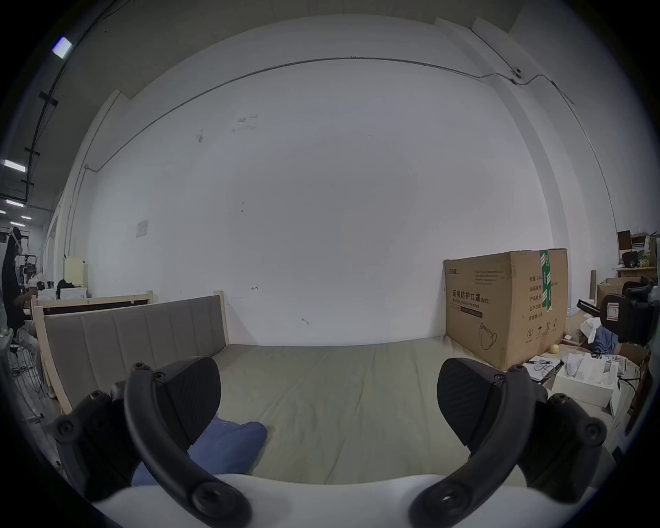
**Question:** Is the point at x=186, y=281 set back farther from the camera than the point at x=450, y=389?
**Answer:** yes

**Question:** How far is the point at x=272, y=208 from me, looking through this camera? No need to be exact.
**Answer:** about 4ft

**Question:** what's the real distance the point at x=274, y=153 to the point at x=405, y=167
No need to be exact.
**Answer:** about 3ft

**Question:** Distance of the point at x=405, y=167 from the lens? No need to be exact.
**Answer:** about 4ft

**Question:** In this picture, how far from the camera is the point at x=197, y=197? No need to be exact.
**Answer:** about 4ft

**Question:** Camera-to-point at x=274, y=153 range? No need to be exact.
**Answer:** about 4ft

